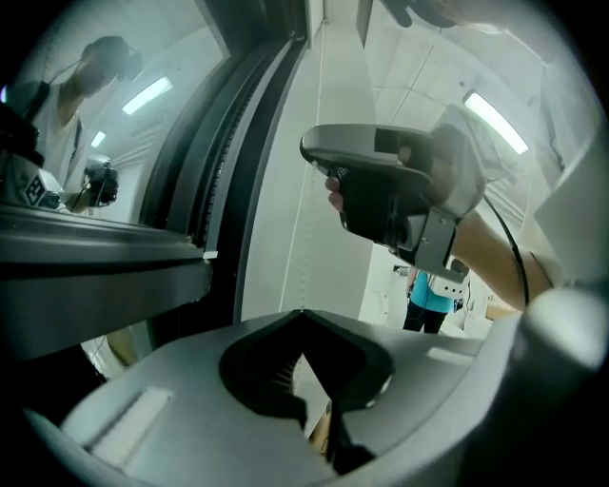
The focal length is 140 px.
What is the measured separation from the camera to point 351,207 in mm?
133

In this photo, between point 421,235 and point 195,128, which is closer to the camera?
point 421,235

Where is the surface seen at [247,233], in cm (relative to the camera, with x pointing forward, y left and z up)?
(24.7, 9.7, 1.5)

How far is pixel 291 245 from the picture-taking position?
25.9 cm

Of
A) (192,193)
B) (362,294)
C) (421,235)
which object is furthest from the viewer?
(362,294)

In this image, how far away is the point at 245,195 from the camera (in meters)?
0.235

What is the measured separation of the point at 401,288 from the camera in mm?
1684

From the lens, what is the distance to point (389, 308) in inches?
64.97

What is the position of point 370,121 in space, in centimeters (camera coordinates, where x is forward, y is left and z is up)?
(25.6, -15.8, 28.0)

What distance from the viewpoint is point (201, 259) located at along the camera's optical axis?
201 mm

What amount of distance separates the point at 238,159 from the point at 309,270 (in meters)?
0.249

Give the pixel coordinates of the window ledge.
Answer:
(105, 256)

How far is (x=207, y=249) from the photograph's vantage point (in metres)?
0.197

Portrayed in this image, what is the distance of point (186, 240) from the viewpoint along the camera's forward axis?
0.176 metres

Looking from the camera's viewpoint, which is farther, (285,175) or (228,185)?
(285,175)

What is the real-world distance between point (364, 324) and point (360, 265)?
0.182m

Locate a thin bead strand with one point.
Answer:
[304, 262]

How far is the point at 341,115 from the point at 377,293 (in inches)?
70.27
